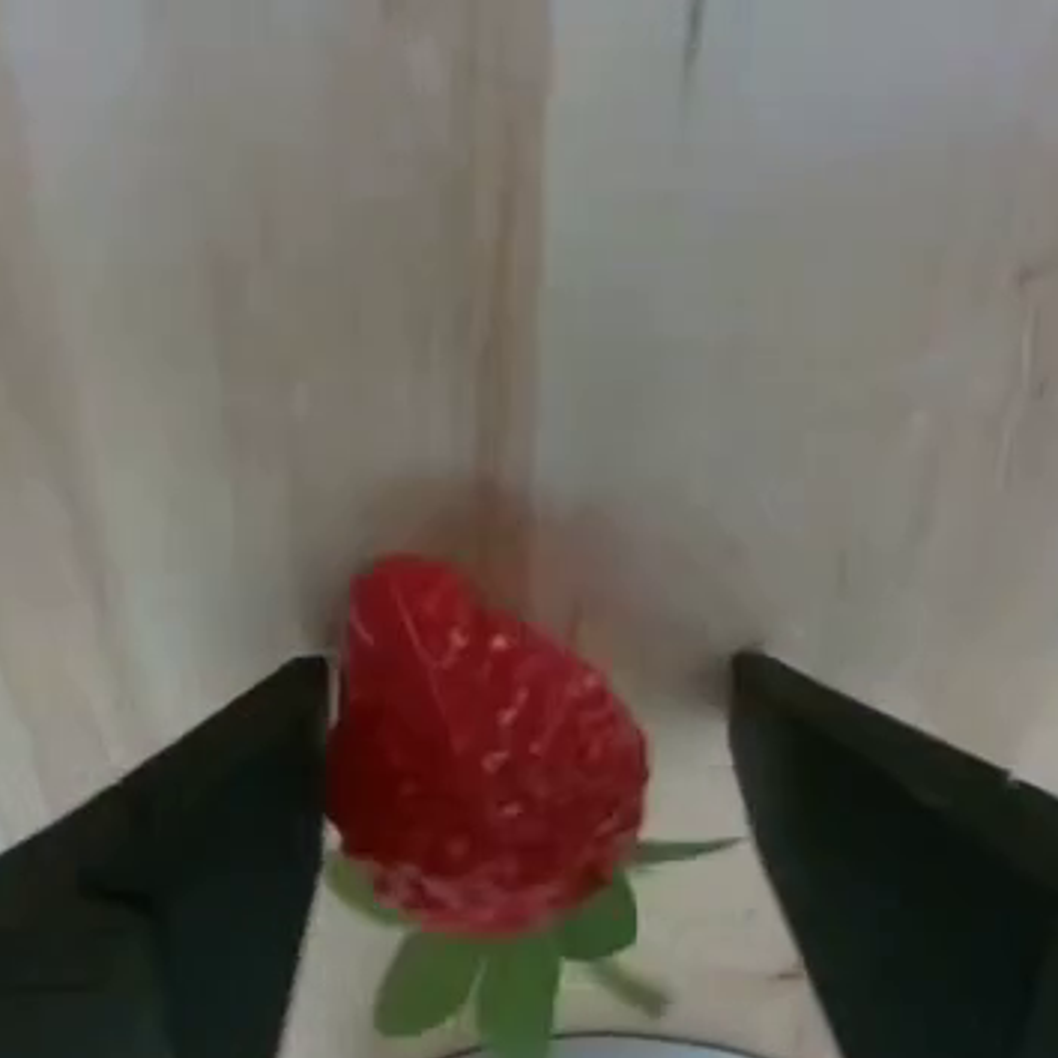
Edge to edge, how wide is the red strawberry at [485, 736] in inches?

1.2

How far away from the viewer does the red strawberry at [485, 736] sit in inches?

3.5

